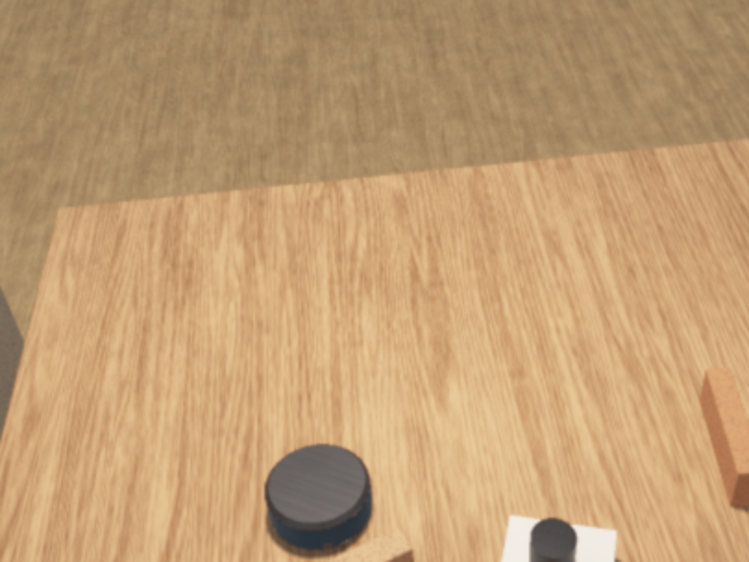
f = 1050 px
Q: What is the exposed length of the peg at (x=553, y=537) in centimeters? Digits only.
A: 3.7
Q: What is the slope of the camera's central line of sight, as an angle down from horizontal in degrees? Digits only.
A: 41
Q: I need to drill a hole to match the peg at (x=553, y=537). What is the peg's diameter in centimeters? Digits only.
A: 3.4
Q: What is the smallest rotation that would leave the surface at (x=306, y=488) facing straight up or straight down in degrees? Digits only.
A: 0
